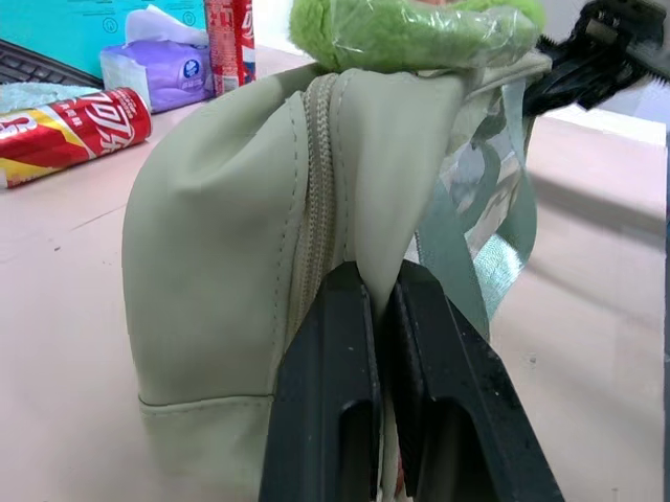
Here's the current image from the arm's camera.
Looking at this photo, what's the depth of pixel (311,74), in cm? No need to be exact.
11 cm.
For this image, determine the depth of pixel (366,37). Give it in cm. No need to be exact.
10 cm.
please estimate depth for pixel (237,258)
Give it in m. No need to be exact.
0.10 m.
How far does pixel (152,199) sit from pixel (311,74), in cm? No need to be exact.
5 cm.
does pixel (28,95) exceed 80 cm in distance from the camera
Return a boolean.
False
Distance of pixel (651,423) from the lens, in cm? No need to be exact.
21 cm.
